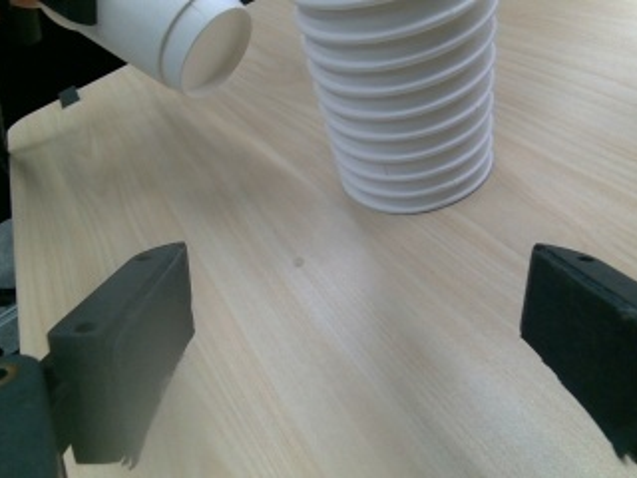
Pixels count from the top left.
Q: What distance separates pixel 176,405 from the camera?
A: Looking through the camera, pixel 176,405 is about 189 millimeters away.
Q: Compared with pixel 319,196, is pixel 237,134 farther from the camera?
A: yes
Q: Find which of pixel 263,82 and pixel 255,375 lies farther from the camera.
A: Between pixel 263,82 and pixel 255,375, the greater distance from the camera belongs to pixel 263,82.
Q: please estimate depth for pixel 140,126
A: The camera sees pixel 140,126 at a depth of 385 millimeters.
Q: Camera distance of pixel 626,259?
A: The distance between the lens and pixel 626,259 is 180 millimeters.
